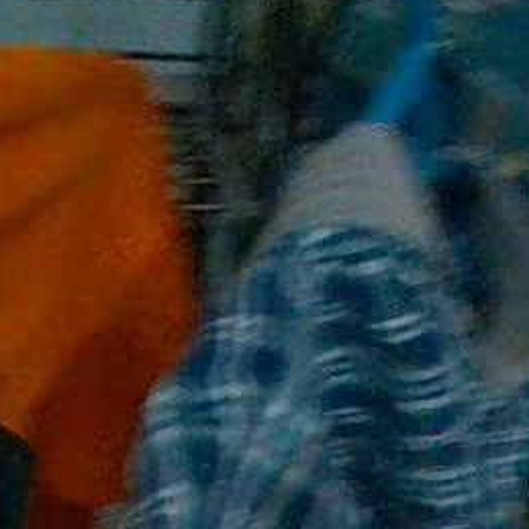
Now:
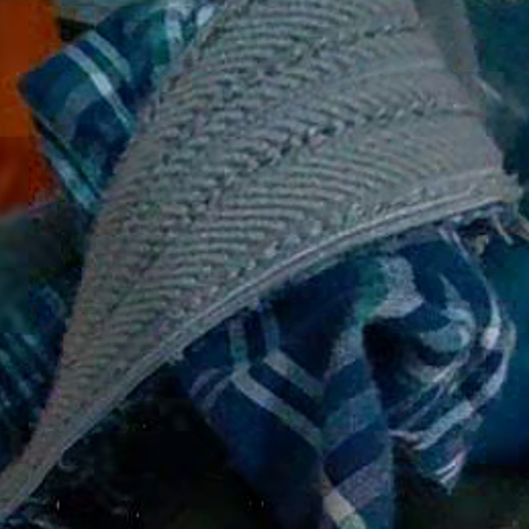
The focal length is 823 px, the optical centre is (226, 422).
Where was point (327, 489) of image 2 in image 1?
moved
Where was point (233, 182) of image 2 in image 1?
moved
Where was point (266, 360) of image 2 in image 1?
moved
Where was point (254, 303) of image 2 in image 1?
moved
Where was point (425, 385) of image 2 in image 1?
on the gripper
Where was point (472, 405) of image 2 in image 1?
on the gripper
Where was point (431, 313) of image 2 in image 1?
on the gripper
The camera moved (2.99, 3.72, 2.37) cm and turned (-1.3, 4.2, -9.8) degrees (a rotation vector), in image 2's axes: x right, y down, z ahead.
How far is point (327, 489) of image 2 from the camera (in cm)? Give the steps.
In image 1: it moved, so can't triangulate
Depth by eye ≈ 6.6 cm
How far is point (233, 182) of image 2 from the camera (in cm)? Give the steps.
In image 1: it moved, so can't triangulate
Depth by eye ≈ 7.2 cm
